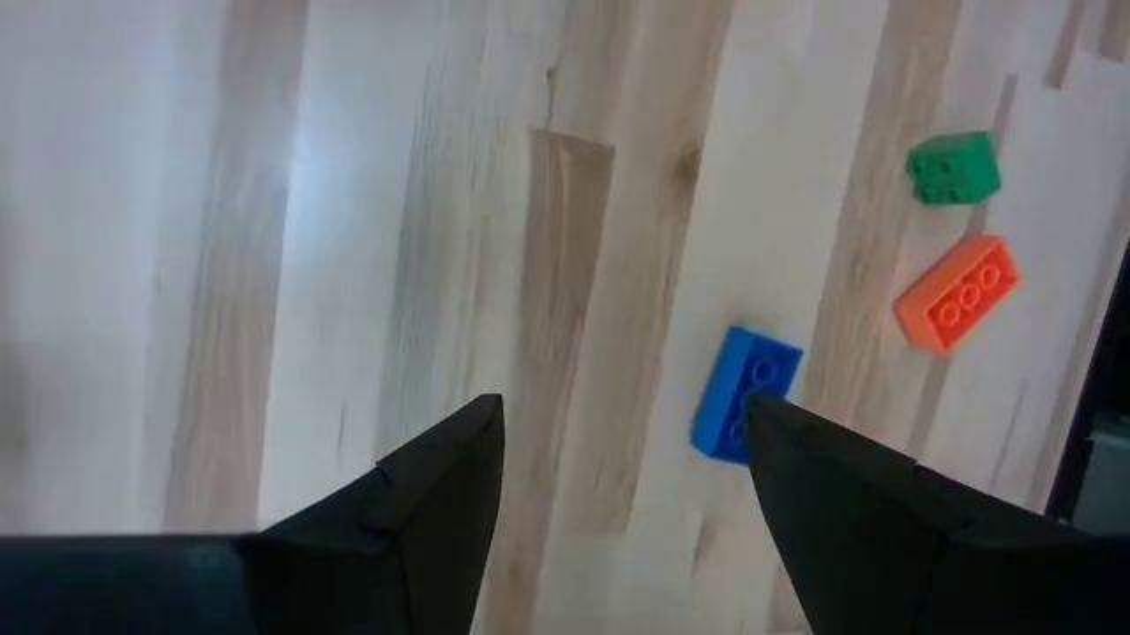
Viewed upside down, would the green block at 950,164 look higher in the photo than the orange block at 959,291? no
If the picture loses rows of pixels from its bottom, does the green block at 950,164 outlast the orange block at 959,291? yes
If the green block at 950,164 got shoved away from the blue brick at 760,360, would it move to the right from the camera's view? yes
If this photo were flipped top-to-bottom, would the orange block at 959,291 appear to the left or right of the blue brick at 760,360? right
